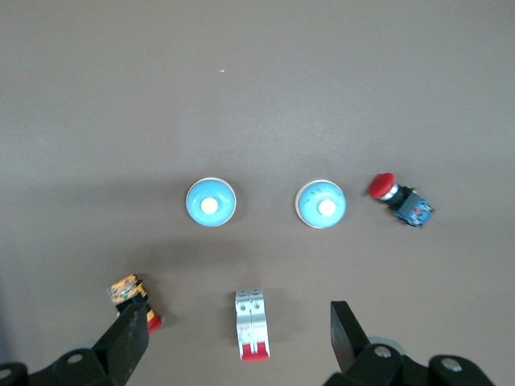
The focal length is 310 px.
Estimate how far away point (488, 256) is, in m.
0.434
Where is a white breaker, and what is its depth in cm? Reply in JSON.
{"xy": [252, 323], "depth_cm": 36.7}
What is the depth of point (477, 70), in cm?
40.2
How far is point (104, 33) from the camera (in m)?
0.377
